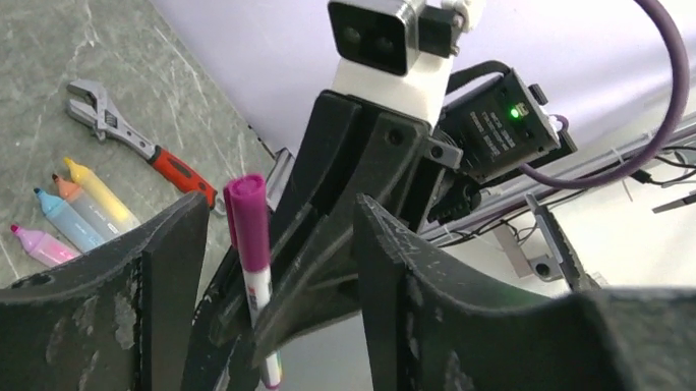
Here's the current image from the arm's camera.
### Suppose the blue cap at (52, 202) stays put and the magenta pen cap at (246, 187) gets nudged toward it. Seen from the camera, does the magenta pen cap at (246, 187) slide right or left?
Left.

### Tracing a straight line with your finger from the magenta pen cap at (246, 187) toward the blue cap at (52, 202), do you move right or left?
Left.

### If a sensor reports each object's distance from the lens in meters, which reading would be higher, the blue cap at (52, 202) or the magenta pen cap at (246, 187)?
The blue cap.

### Subtracting the camera distance of the magenta pen cap at (246, 187) from that of the blue cap at (52, 202), is the result negative or positive?
Positive.

